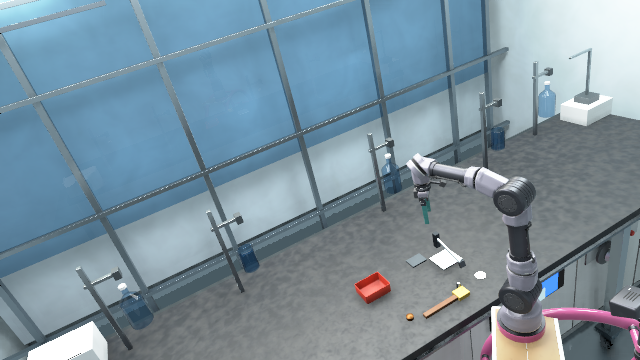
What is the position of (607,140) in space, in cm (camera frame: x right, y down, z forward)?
(200.1, -27.5, 295.5)

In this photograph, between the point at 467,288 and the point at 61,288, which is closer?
the point at 467,288

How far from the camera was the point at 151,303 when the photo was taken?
374.3 centimetres

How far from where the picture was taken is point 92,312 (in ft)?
12.309

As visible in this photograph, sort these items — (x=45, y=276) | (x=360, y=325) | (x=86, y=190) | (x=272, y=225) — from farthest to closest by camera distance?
(x=272, y=225) → (x=45, y=276) → (x=86, y=190) → (x=360, y=325)

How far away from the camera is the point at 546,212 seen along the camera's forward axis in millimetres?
2451

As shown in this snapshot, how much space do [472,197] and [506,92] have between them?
8.465 feet

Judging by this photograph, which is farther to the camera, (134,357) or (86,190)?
(86,190)

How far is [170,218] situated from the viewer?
3.769m

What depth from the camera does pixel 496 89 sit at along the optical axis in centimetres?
490.6

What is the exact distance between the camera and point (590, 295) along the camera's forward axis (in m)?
2.675

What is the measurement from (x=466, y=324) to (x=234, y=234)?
2622mm

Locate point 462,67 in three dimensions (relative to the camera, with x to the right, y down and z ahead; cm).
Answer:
(145.4, -114.8, 433.2)

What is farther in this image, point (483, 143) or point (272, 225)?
point (272, 225)

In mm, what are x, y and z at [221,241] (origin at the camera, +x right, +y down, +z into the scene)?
(-530, 331, 2284)

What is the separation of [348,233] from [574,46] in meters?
2.878

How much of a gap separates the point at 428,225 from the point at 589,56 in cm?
181.9

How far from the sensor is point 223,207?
395.7cm

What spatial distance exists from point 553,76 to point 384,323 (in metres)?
3.386

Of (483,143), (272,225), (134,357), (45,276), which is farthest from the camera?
(272,225)

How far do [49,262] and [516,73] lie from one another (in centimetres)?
480.4

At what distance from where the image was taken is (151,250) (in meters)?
3.794

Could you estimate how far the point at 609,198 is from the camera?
2431 millimetres
